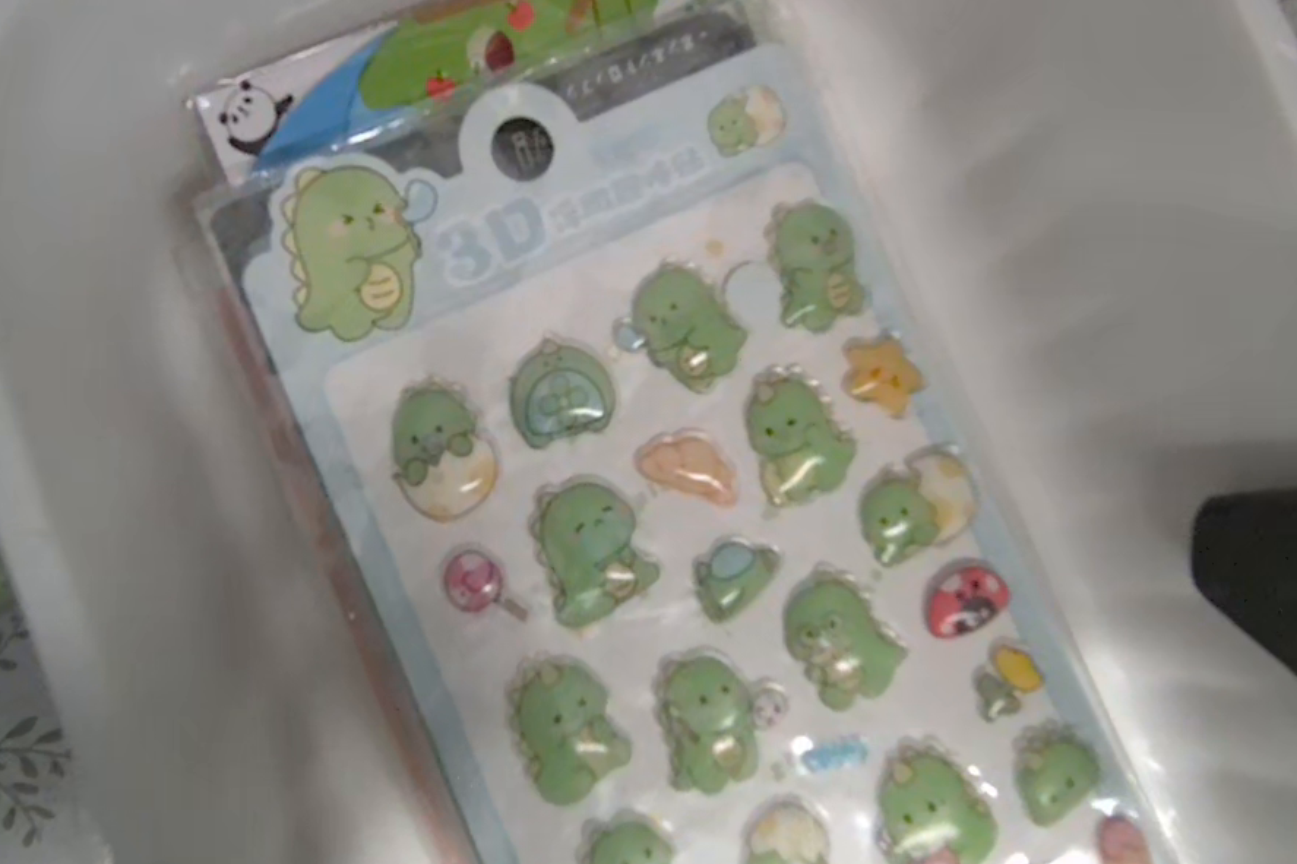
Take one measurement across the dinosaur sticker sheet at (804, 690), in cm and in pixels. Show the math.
Real span: about 9.6 cm
Edges: (470, 840), (1041, 585)
Span in pixels = sqrt((1041 - 470)^2 + (840 - 585)^2) = 625 px
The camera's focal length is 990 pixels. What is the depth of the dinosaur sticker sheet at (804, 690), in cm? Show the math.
Distance = focal length * real span / span in pixels = 990 * 9.6 / 625 = 15.2 cm
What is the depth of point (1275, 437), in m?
0.13
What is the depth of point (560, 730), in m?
0.15
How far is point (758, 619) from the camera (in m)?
0.15
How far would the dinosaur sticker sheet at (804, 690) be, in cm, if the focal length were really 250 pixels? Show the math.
Distance = focal length * real span / span in pixels = 250 * 9.6 / 625 = 3.8 cm
